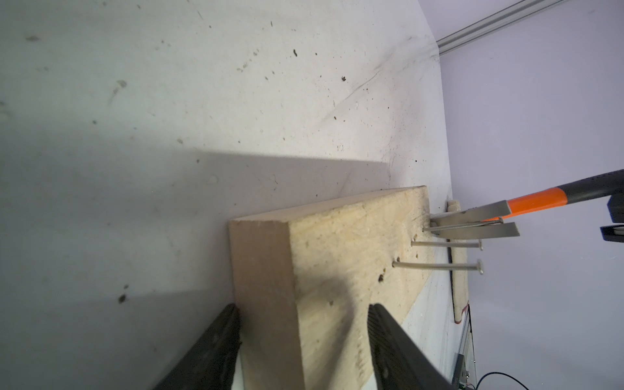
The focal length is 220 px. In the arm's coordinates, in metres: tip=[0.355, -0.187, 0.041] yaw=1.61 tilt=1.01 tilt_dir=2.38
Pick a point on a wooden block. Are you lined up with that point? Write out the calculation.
Wooden block: pixel (313, 255)
Where the gripper would land if lowered vertically: (307, 316)
Error right in the picture: about -0.013 m (measured in the arm's xy plane; from this camera angle, the point appears right of the landing spot)
Error up in the picture: about 0.027 m
Picture right, in the arm's axes = (cos(yaw), sin(yaw)) = (cos(1.61), sin(1.61)) = (-0.039, 0.999)
Picture up, in the arm's axes = (-sin(yaw), cos(yaw)) = (-0.999, -0.039)
Move = error right * picture right + error up * picture up = -0.013 * (-0.039, 0.999) + 0.027 * (-0.999, -0.039) = (-0.026, -0.014) m
Target = tip + move = (0.355, -0.187) + (-0.026, -0.014) = (0.329, -0.201) m
Length of the move = sqrt((-0.026)^2 + (-0.014)^2) = 0.030 m
Lined up (within 0.02 m)? 0.030 >= 0.02, so no
